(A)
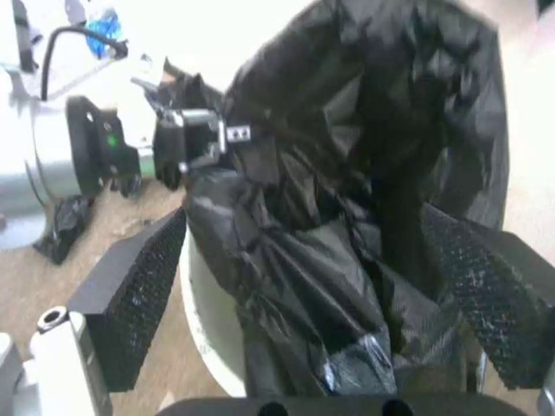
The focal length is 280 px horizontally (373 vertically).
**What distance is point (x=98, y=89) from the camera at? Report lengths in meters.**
Roughly 1.57 m from the viewpoint.

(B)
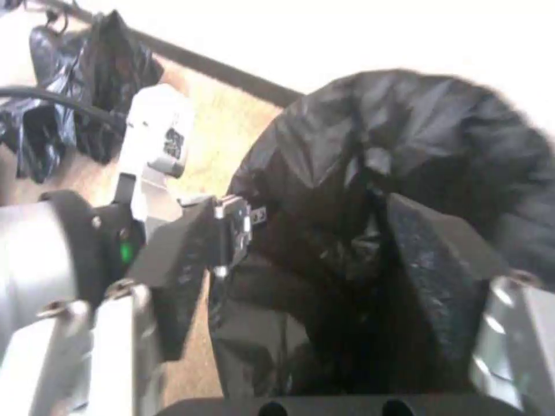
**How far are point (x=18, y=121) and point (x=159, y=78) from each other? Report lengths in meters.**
Straight line: 0.33 m.

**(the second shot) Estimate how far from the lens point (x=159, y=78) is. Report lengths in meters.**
Around 0.78 m.

